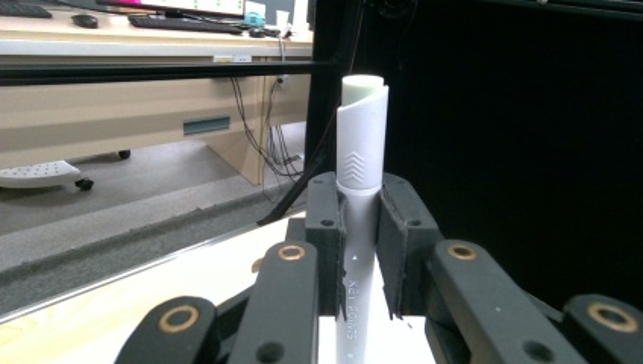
* **the surface at (445, 153) camera depth:** 1.31 m
* **the surface at (407, 156) range from camera:** 1.47 m
* **the surface at (50, 197) z-depth:** 1.46 m
* **estimated depth of the surface at (605, 163):** 0.92 m
* **the surface at (144, 261) depth (from camera):** 1.23 m
* **the surface at (445, 153) / the surface at (557, 164) distance:** 0.39 m
